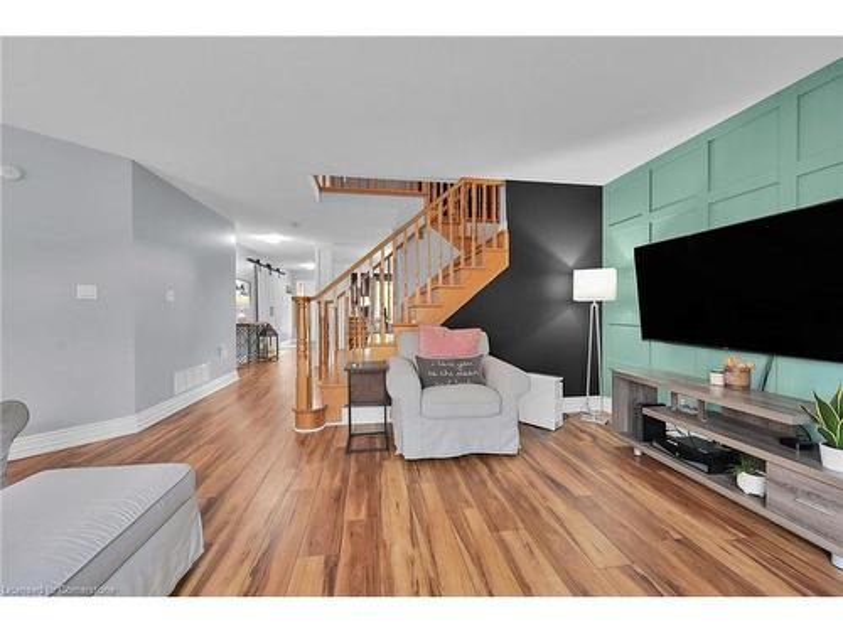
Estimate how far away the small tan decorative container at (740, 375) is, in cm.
227.7
